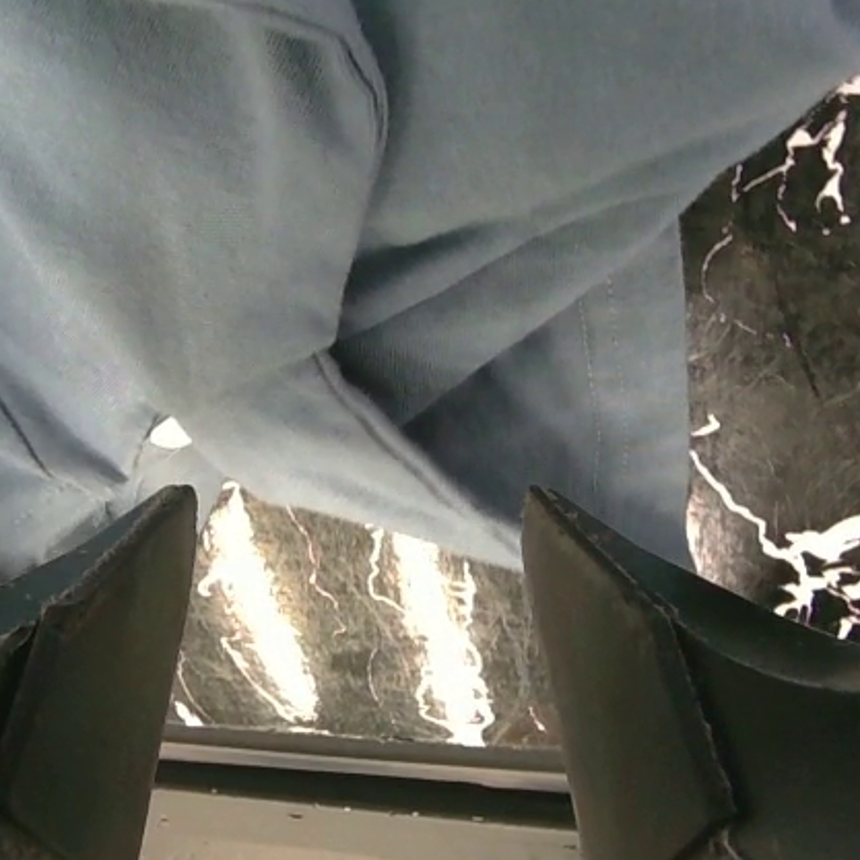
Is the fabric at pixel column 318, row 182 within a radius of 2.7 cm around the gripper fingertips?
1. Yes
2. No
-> 2.
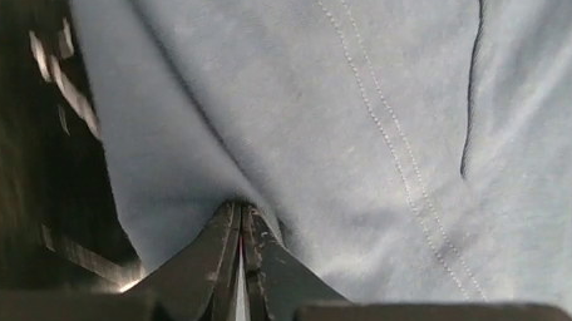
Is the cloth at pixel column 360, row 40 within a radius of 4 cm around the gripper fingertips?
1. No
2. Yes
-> 1.
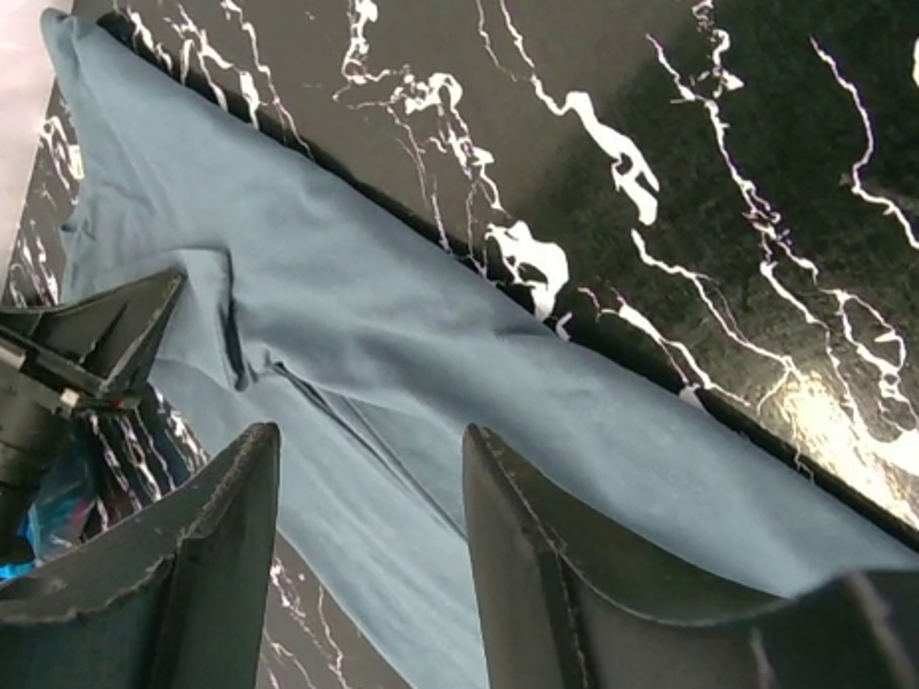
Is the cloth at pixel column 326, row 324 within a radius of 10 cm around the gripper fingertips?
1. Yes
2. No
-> 2.
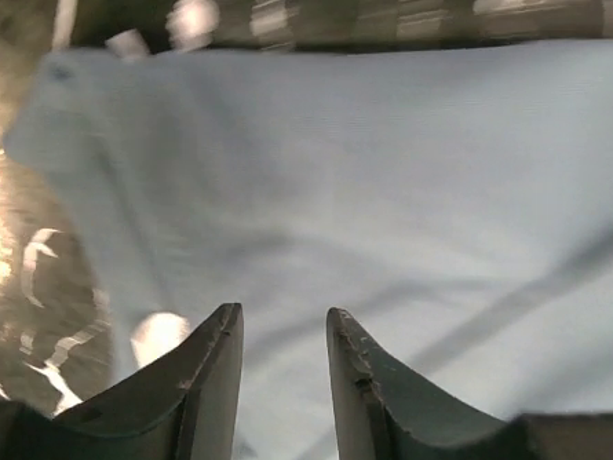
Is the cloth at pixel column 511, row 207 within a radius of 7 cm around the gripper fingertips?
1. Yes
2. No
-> 2.
